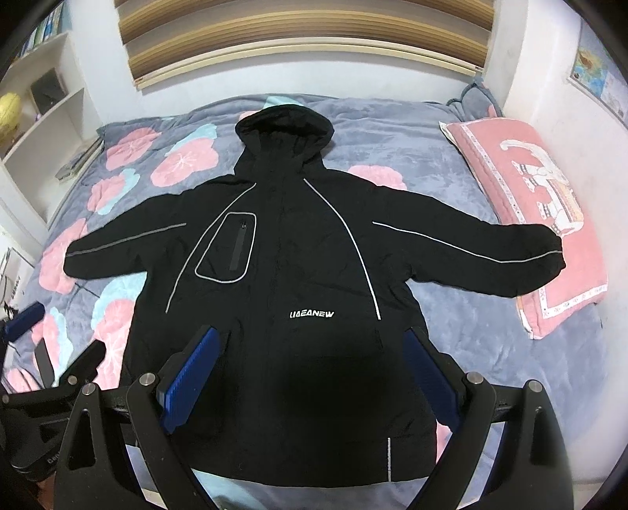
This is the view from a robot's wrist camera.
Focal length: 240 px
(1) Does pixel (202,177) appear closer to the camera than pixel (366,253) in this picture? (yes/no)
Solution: no
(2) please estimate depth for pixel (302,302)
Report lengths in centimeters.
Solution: 40.5 centimetres
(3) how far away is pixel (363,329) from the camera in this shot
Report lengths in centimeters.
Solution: 37.4 centimetres
